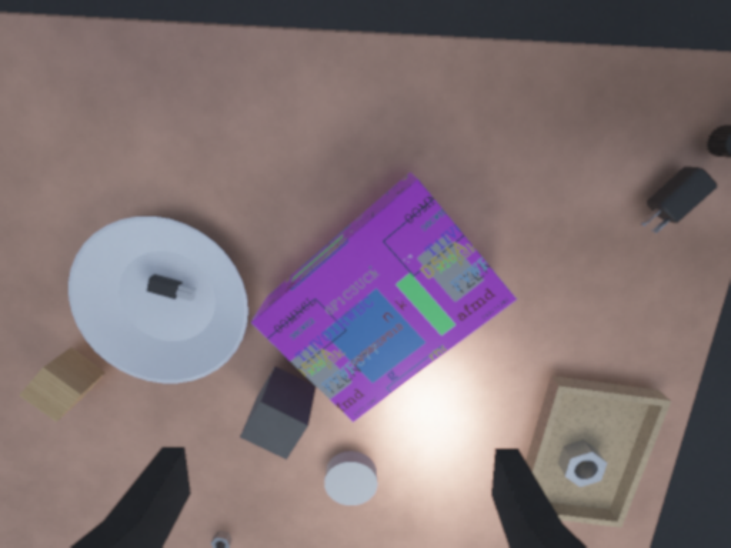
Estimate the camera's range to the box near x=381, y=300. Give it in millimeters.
About 374 millimeters from the camera.
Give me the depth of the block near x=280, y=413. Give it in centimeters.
About 40.5 centimeters from the camera.
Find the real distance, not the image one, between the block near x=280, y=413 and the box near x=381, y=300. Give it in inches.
Approximately 5.5 inches.
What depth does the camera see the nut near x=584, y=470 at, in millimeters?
I'd estimate 488 millimeters.
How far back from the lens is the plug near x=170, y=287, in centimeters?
The plug near x=170, y=287 sits about 42.1 centimeters away.
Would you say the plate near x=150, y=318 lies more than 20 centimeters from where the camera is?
yes
